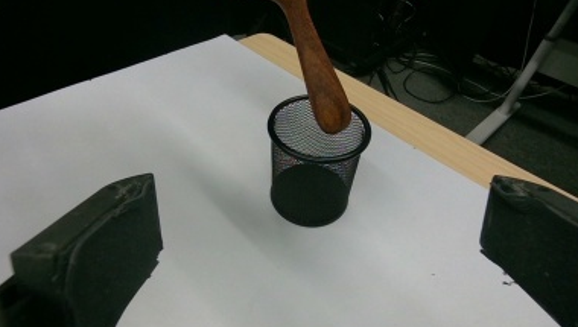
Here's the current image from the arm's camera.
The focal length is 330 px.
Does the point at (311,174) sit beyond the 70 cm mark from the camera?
No
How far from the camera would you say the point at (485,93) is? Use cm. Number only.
166.8
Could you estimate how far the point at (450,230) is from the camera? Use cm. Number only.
33.3
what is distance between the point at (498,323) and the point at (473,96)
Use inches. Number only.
64.4
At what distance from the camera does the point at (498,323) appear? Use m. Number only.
0.270
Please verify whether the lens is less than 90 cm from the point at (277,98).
Yes
